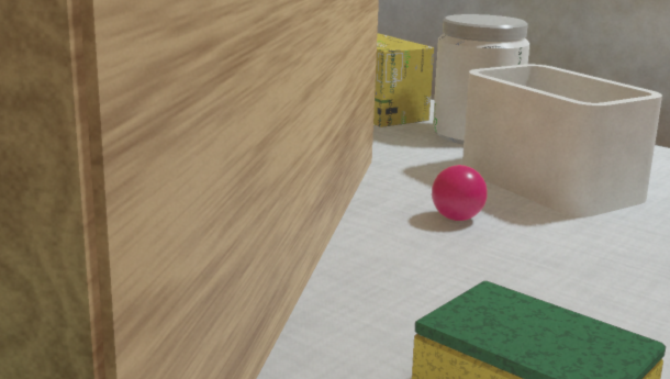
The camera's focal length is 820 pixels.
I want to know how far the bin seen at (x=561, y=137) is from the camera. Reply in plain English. Around 59.6 cm.
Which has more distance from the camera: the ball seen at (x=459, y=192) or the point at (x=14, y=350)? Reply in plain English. That's the ball seen at (x=459, y=192).
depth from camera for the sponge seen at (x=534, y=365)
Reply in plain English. Depth: 33.7 cm.
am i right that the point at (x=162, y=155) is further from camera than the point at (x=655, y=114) No.
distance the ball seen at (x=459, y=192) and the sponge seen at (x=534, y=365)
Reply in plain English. Straight line: 24.0 cm.
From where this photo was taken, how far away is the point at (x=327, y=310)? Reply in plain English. That's 45.7 cm.
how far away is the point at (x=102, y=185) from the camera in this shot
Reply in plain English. I'd estimate 21.7 cm.
